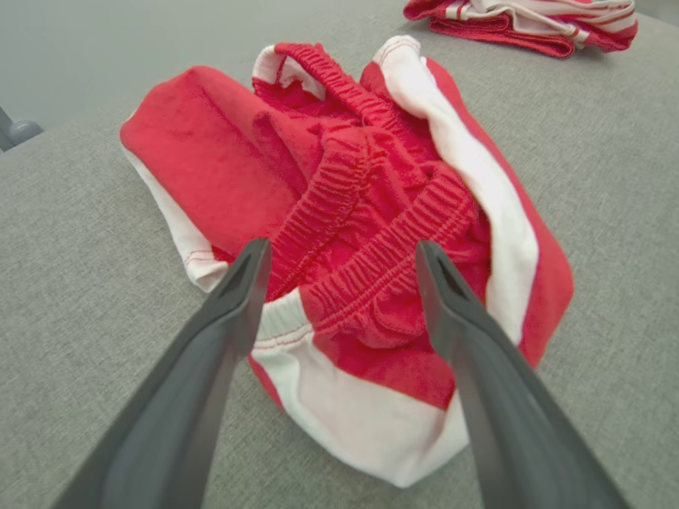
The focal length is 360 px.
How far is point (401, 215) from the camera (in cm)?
11.9
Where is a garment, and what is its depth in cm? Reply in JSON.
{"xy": [536, 14], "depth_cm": 28.8}
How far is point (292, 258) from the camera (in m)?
0.133
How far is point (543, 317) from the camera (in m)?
0.115
